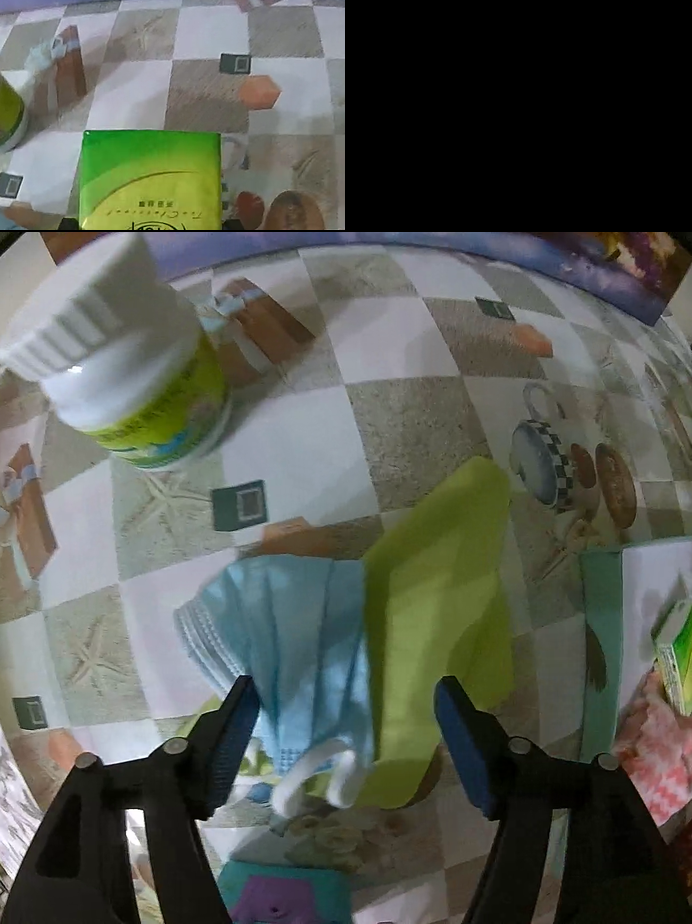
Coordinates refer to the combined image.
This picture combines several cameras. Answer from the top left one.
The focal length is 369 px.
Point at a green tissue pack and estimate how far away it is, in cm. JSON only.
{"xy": [150, 224], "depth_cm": 11.1}
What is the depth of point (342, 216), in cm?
20.8
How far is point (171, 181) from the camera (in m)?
0.114
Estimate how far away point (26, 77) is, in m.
0.334
